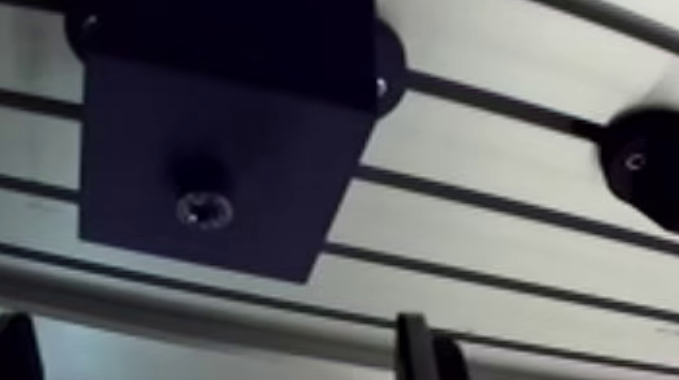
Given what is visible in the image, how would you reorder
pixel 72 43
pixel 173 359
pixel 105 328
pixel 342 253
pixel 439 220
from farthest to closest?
pixel 173 359 > pixel 105 328 > pixel 342 253 > pixel 439 220 > pixel 72 43

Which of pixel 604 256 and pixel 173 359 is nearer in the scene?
pixel 604 256

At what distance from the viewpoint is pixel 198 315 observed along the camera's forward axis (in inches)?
14.74

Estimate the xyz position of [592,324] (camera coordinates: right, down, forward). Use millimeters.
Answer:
(134, 70, 374)

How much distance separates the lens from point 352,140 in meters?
0.190

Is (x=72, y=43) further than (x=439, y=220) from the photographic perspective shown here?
No

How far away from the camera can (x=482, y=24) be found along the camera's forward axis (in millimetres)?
245

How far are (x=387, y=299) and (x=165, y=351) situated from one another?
0.120m

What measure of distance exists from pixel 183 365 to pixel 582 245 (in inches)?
8.54

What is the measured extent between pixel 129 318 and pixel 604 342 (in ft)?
0.837

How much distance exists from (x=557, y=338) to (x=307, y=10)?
0.253 m

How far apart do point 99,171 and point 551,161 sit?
17.6cm

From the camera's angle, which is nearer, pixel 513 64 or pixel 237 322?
pixel 513 64

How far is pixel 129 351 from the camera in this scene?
37.8 centimetres

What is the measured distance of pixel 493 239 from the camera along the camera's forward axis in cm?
32.5

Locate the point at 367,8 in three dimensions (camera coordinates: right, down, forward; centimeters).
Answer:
(0.8, -5.3, 21.5)

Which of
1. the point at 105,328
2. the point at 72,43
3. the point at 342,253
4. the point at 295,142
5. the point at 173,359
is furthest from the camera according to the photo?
the point at 173,359

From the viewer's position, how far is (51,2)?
243 mm

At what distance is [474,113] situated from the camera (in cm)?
27.4

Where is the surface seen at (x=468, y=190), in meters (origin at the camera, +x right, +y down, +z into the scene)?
(0.054, 0.000, 0.311)

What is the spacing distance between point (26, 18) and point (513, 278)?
0.241m

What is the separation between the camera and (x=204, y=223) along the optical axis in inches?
7.93

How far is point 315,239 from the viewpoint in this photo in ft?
0.720
